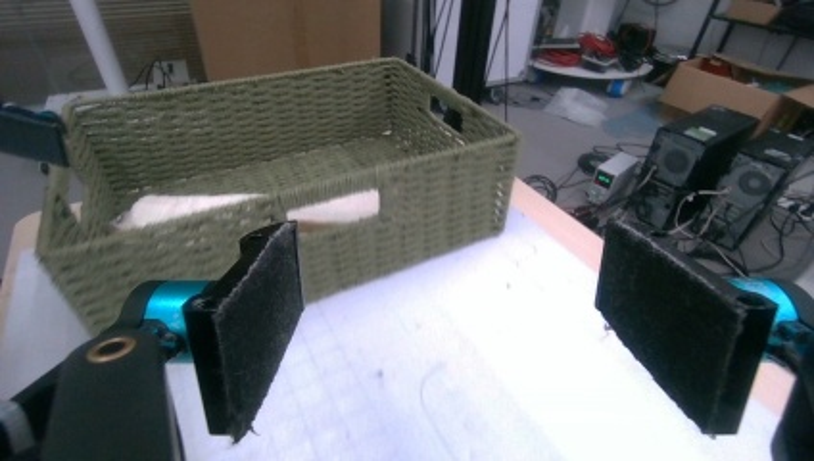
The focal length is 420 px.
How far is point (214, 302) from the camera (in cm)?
6.6
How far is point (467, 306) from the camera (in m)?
0.39
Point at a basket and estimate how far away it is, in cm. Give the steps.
Pixel: (404, 181)
Opposite edges: (41, 223), (516, 156)
Size in pixels = sqrt((516 - 41)^2 + (223 - 156)^2) = 480 px
Real size ≈ 37.8 cm
Depth = focal length * real size / size in pixels = 420 * 37.8 / 480 = 33.1 cm
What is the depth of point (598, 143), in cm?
215.9
